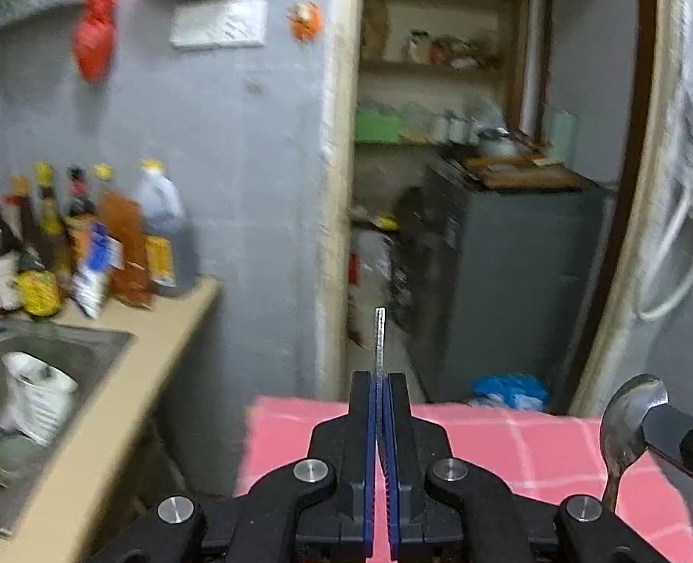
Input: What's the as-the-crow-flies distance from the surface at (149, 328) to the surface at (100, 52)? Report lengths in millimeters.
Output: roughly 516 mm
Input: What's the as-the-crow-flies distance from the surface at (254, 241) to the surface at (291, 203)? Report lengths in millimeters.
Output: roughly 108 mm
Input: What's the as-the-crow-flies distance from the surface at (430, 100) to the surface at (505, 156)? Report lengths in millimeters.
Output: roughly 753 mm
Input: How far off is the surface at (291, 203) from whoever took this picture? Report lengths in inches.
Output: roughly 31.9 in
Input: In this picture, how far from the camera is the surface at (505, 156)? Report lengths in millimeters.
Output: roughly 1387 mm
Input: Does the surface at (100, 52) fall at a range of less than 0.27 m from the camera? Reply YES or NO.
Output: NO
